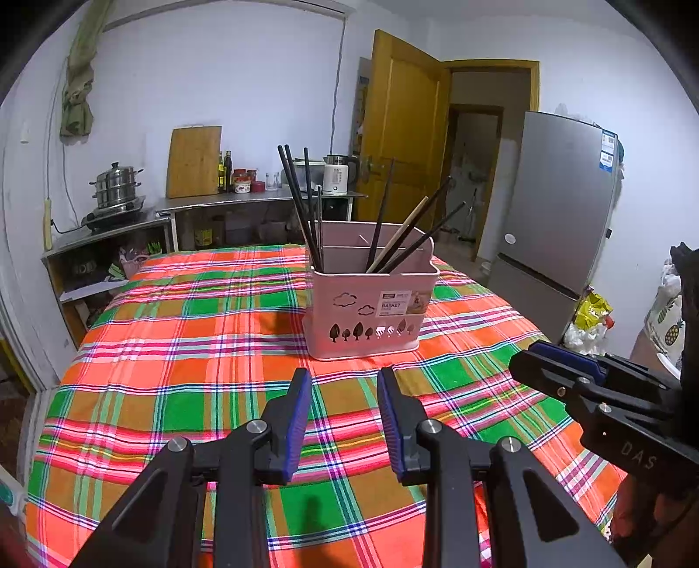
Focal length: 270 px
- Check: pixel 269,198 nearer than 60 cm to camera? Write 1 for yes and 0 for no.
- 0
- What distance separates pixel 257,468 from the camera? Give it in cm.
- 6.1 cm.
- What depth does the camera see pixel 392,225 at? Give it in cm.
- 34.8 cm.
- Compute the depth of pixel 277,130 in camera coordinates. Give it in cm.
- 144.6 cm.
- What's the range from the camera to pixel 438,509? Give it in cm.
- 4.6 cm.
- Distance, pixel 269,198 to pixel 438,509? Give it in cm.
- 137.5 cm.
